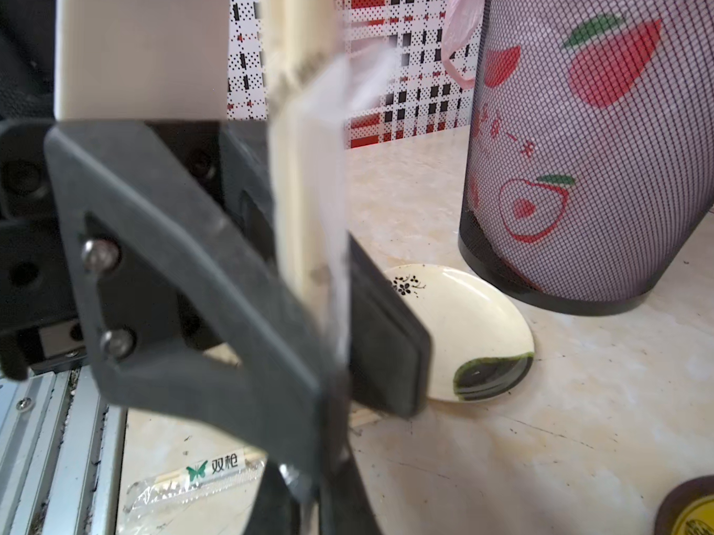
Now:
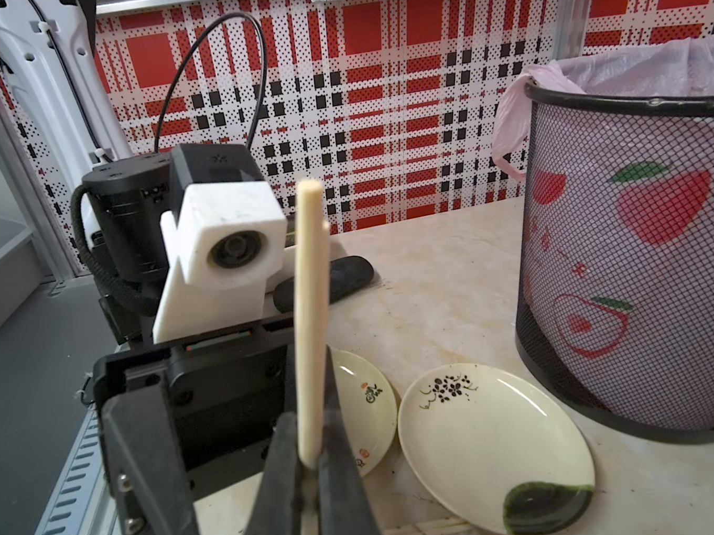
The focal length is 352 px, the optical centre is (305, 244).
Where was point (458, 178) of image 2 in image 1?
[401, 109]
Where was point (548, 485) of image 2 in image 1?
[492, 359]
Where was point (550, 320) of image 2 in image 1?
[494, 212]
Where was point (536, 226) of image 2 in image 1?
[486, 113]
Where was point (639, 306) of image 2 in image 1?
[581, 177]
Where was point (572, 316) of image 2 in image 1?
[517, 201]
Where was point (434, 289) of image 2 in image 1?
[381, 207]
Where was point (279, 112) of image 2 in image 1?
hidden
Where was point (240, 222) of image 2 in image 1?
moved
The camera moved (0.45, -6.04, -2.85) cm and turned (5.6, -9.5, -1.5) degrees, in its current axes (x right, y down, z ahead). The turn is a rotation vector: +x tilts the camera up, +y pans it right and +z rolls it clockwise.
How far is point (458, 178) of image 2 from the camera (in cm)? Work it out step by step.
In image 1: (401, 109)
Lens distortion: small, but non-square pixels can throw off triangulation
Depth by eye ≈ 77.5 cm
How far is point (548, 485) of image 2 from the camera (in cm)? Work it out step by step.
In image 1: (492, 359)
Lens distortion: small, but non-square pixels can throw off triangulation
Depth by eye ≈ 28.3 cm
